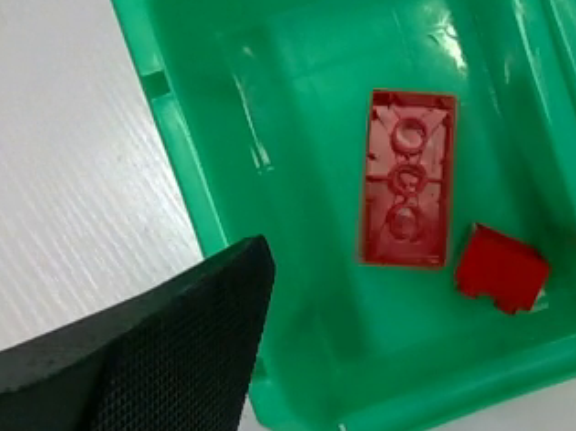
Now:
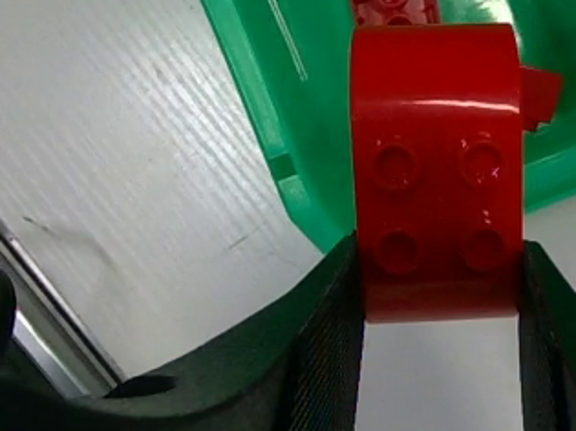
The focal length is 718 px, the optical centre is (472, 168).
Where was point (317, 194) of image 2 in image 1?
[284, 392]
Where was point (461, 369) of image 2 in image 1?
out of view
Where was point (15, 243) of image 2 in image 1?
out of view
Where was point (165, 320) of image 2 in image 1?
out of view
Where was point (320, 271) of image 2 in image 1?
on the gripper
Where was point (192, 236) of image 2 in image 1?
hidden
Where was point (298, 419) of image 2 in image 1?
on the gripper
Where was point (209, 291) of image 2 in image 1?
out of view
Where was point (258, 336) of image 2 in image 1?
on the gripper
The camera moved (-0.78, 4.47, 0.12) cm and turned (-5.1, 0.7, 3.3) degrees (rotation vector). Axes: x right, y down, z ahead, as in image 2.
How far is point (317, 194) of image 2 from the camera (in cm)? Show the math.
Match in image 1: (284, 392)
Lens distortion: small
With the camera's turn undone = (284, 392) rotated by (5.1, -0.7, -3.3) degrees = (290, 335)
Shift in y = 335 - 194 = 141 px
Pixels from centre = 335 - 168 = 167 px
Depth = (focal length * move down - pixels from centre * move ahead) / shift = (718 * 4.47 - 167 * 0.12) / 141 = (3209.46 - 20.04) / 141 = 3189.42 / 141 = 22.6 cm
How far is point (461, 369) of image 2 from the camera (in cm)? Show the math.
Match in image 1: out of view, so can't triangulate
Depth ≈ 30.9 cm
